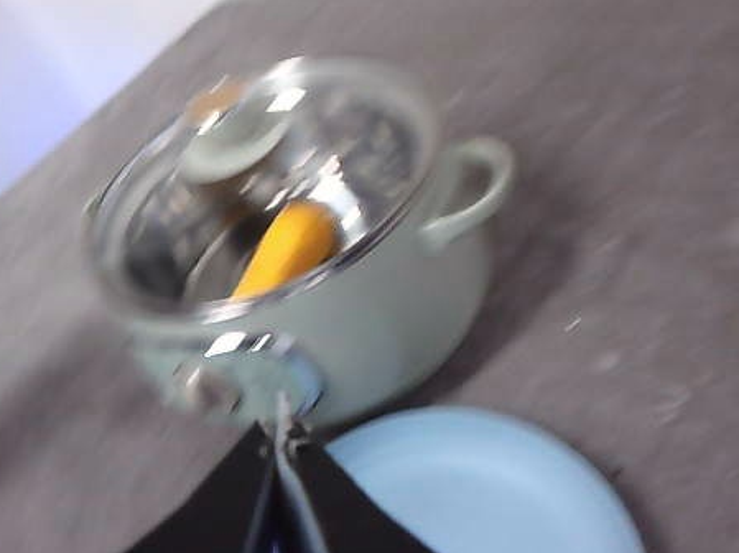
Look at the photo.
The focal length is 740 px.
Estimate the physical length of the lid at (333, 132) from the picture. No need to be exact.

About 23 cm

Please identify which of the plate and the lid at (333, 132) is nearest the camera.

The plate

